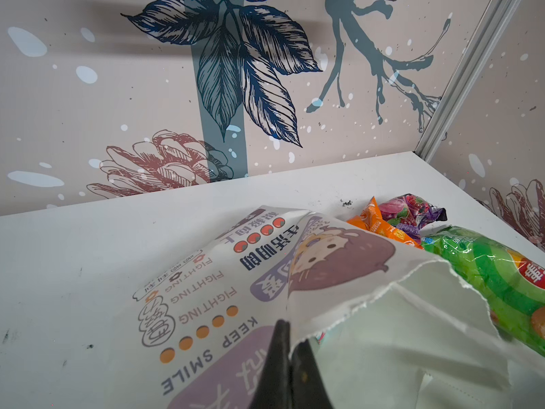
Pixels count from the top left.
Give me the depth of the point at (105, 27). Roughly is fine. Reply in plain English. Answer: It's about 33 cm away.
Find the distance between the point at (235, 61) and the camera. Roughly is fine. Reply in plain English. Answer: It's roughly 41 cm from the lens.
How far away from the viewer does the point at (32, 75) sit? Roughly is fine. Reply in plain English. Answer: It's about 34 cm away.
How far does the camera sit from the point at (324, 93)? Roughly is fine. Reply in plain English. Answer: 50 cm or so.
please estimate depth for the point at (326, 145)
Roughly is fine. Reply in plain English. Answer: 59 cm, roughly.
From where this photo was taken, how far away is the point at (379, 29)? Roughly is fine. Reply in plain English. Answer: 45 cm.
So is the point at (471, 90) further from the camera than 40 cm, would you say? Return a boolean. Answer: True
